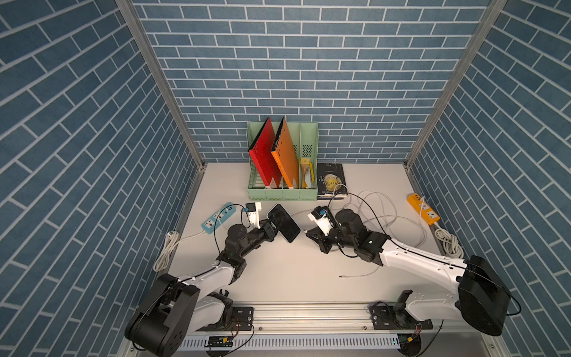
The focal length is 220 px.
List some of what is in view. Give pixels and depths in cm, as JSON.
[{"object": "yellow small booklet", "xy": [307, 170], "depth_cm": 114.8}, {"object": "red folder", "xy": [260, 150], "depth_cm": 88.5}, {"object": "orange folder", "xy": [282, 151], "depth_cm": 89.2}]
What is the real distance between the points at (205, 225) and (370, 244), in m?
0.697
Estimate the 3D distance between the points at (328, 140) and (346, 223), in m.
0.617
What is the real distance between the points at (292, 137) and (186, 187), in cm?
60.3
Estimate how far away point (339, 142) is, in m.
1.156
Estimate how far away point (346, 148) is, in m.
1.200
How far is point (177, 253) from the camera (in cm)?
90.8
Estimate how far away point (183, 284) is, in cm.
46.9
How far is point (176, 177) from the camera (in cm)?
102.9
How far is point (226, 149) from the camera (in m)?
1.202
